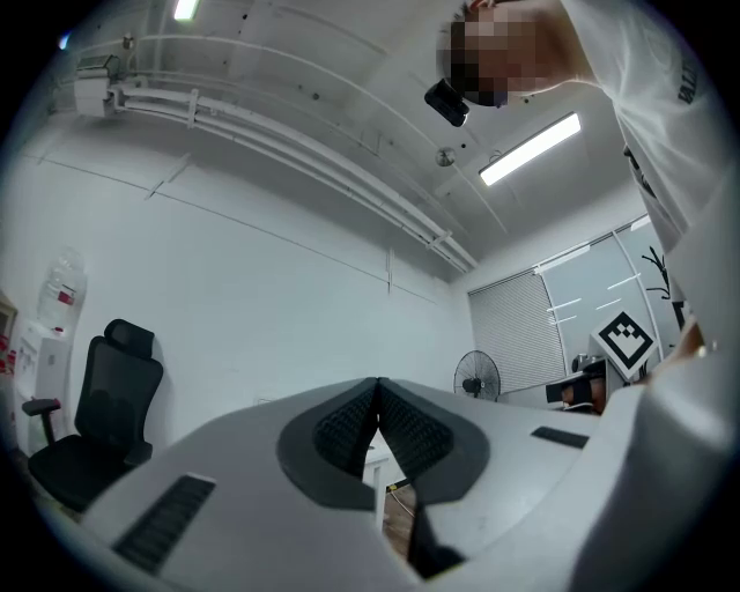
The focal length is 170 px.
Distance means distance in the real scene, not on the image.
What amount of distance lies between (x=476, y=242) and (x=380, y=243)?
1.626m

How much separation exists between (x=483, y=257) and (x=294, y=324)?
8.644ft

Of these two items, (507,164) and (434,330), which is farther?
(434,330)

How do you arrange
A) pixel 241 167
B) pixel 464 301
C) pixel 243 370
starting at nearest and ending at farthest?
pixel 243 370
pixel 241 167
pixel 464 301

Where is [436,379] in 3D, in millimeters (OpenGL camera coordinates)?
(754, -983, -1859)

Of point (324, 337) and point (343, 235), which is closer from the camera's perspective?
point (324, 337)

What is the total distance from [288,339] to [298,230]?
38.48 inches

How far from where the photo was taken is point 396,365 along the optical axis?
5.268 ft

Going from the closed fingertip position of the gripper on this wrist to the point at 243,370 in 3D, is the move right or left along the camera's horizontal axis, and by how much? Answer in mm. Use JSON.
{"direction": "left", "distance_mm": 825}

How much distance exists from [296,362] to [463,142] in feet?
9.871

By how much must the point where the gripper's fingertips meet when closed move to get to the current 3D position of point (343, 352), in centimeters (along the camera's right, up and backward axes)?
(-23.4, -40.1, -125.2)

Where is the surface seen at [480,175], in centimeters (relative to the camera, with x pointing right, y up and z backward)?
(106.1, 118.6, -134.5)

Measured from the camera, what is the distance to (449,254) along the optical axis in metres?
2.212

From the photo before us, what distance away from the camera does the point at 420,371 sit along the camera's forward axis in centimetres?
175.8

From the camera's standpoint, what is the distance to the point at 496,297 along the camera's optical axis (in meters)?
2.044

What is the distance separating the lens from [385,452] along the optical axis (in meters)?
0.679

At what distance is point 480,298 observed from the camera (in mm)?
2229

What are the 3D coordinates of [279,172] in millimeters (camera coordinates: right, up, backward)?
(-1022, 1361, -1556)

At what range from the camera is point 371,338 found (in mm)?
1559

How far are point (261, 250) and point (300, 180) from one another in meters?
1.050

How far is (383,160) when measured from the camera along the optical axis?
1678 mm

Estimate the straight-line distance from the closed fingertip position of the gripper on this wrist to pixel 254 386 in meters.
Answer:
1.227

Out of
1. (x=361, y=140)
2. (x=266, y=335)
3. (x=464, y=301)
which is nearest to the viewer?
(x=266, y=335)

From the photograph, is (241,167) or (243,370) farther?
(241,167)

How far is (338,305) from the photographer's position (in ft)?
4.843

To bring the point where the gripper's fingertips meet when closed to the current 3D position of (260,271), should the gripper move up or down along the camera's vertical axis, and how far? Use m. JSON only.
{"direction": "up", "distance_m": 0.242}

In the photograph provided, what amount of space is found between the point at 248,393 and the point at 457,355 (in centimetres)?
241.6
